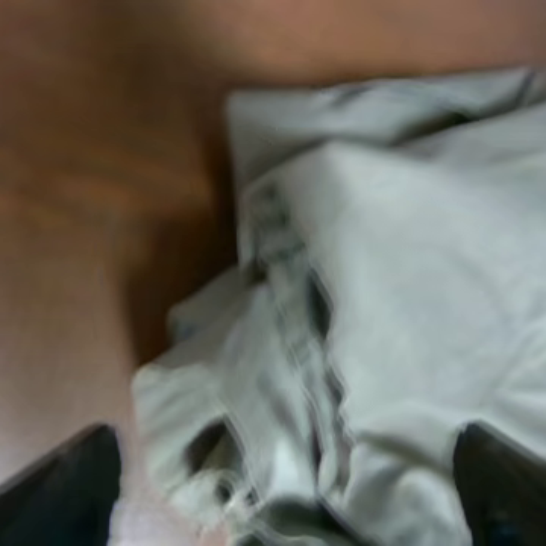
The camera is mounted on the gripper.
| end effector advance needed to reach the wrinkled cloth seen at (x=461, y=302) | 5 inches. |
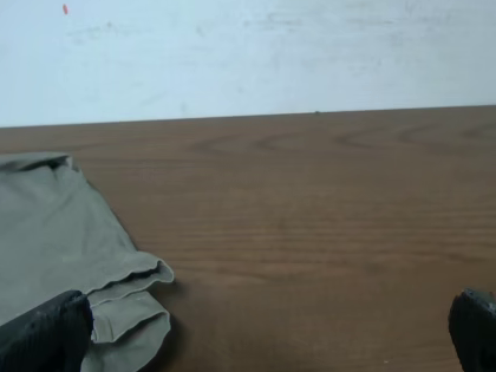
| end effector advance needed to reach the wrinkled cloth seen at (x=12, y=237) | 6 inches. |
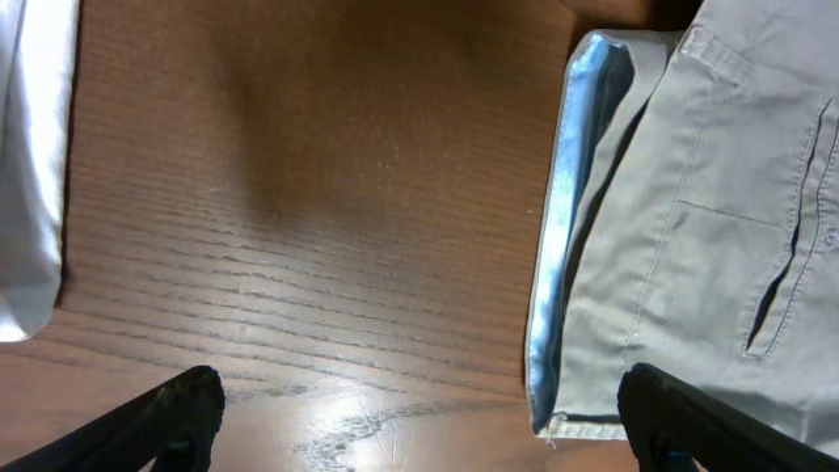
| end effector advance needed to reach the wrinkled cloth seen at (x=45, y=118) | 3 inches. |
